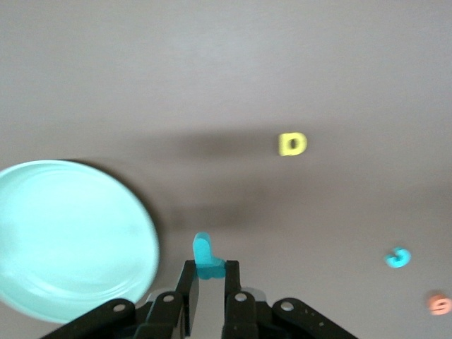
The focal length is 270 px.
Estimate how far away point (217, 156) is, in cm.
29.8
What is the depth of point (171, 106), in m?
0.282
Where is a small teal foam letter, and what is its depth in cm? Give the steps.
Position in the image: (206, 258)
Edge pixels: (204, 232), (212, 277)
Size in pixels = √((212 - 204)² + (277 - 232)²) = 46 px
Actual size ≈ 2.4 cm
Depth = focal length × actual size / size in pixels = 270 × 2.4 / 46 = 14.1 cm
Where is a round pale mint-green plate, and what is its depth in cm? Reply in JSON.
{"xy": [71, 240], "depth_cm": 31.1}
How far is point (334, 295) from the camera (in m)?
0.352
